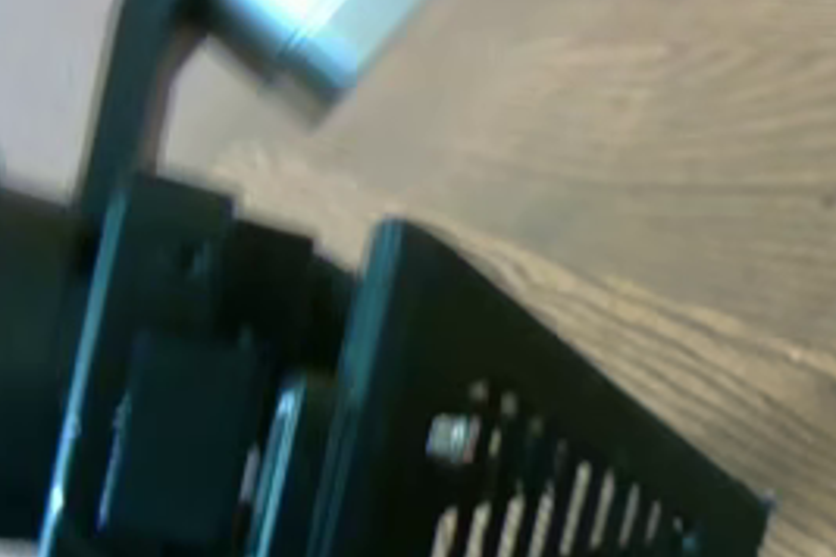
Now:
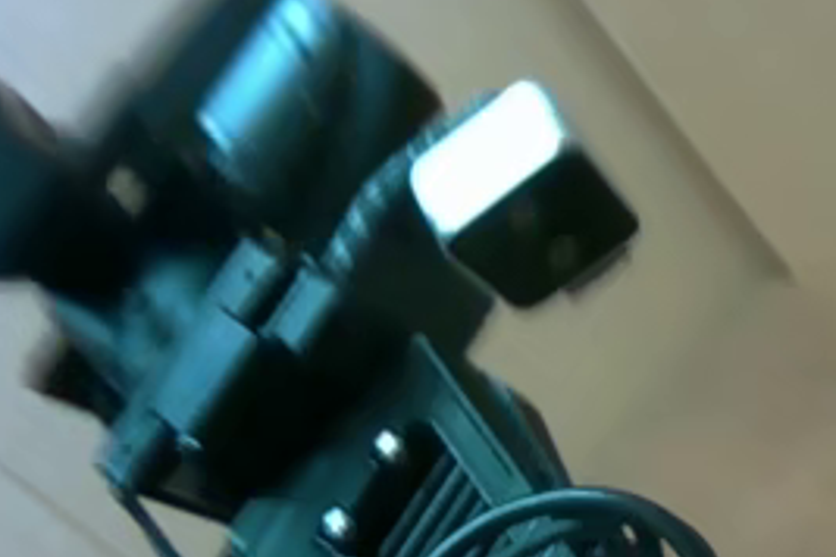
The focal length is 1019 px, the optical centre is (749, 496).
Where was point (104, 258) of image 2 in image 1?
moved
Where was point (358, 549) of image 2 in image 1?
moved
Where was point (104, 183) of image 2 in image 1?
moved
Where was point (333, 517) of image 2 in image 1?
moved
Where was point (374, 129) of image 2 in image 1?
moved
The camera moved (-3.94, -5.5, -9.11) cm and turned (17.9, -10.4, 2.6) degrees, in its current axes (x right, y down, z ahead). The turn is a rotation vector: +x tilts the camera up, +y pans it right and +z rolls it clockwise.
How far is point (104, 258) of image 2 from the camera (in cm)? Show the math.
Same point in image 1: it moved, so can't triangulate
Depth by eye: about 26.7 cm
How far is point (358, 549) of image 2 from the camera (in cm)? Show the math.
Same point in image 1: it moved, so can't triangulate
Depth by eye: about 22.9 cm
